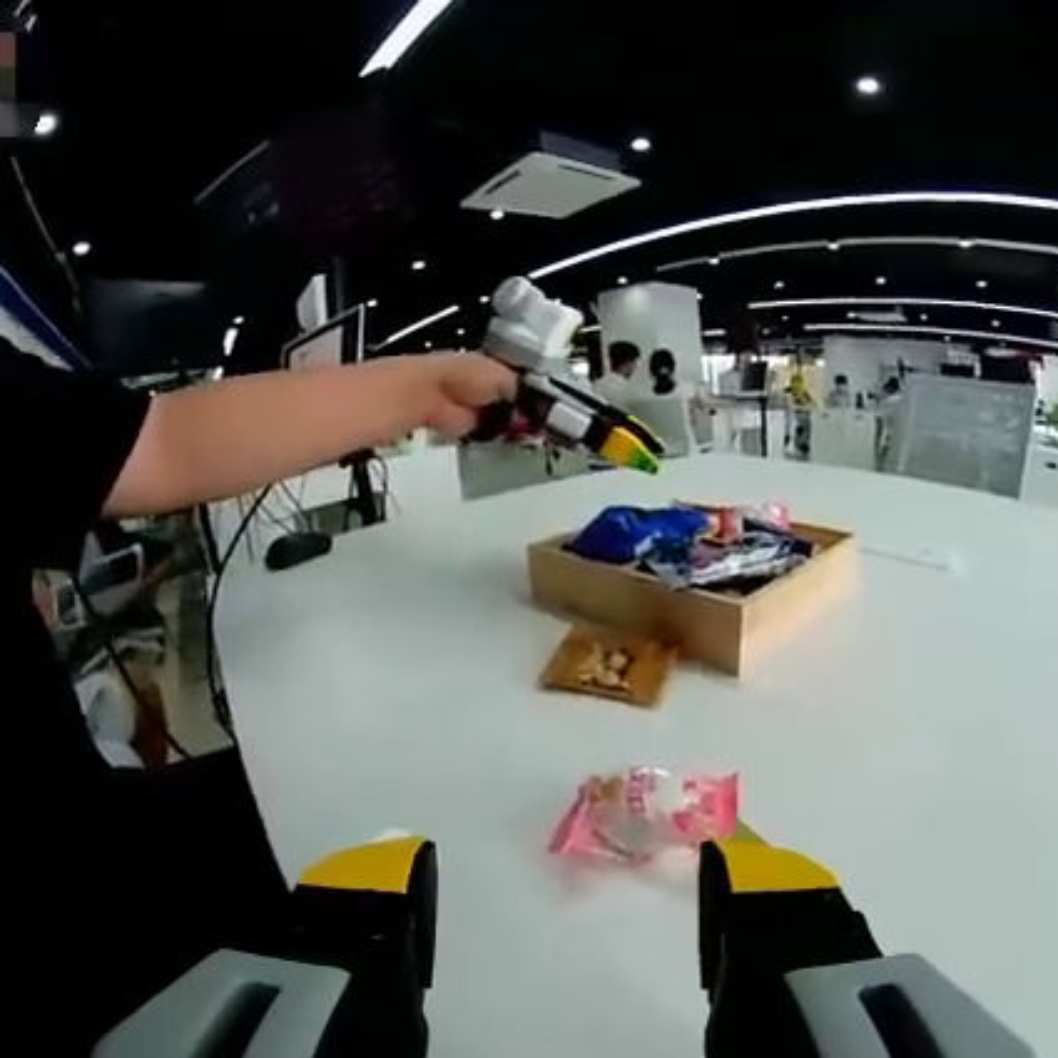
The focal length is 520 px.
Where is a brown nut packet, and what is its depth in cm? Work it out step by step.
Pixel: (596, 663)
Edges: (552, 655), (665, 675)
Apparent size = sqrt((665 - 552)^2 + (675 - 655)^2) = 115 px
Real size ≈ 7.1 cm
Depth = focal length * real size / apparent size = 520 * 7.1 / 115 = 32.1 cm
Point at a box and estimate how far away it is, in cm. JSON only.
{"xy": [718, 631], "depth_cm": 29.9}
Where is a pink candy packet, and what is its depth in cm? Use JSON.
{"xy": [636, 812], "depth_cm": 17.6}
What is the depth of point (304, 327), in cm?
317.9
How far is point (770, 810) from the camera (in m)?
0.20
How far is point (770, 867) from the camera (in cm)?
8.5
